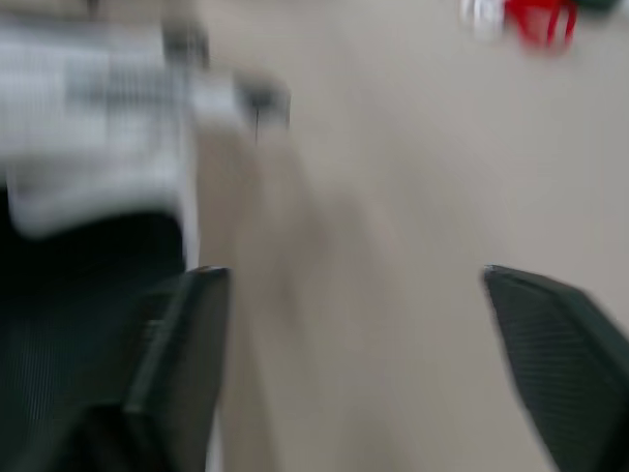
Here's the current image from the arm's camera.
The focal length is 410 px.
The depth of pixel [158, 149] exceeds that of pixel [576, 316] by 7.8 centimeters.
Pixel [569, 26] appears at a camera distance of 33.7 centimeters.
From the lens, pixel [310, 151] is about 21.6 centimeters away.
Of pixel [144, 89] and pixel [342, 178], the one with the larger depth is pixel [342, 178].
